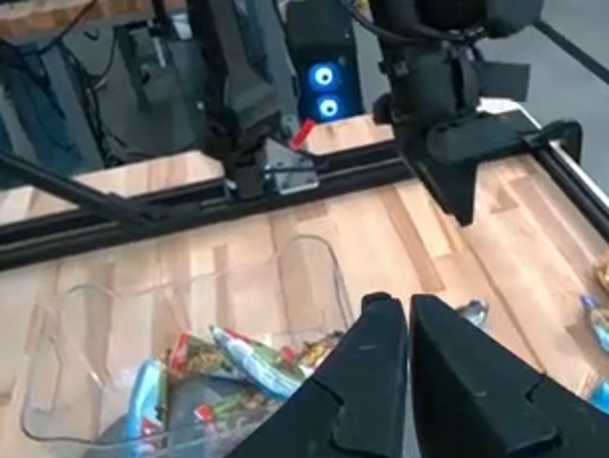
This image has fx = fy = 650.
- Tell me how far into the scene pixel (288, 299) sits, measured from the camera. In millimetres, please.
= 697
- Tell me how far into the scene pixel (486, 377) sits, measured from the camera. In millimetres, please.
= 74
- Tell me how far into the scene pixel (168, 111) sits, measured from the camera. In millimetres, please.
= 2754
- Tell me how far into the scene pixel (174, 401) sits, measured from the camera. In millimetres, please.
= 604
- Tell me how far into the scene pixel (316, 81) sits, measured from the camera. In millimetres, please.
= 2174
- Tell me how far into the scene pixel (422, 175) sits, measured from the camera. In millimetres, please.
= 524
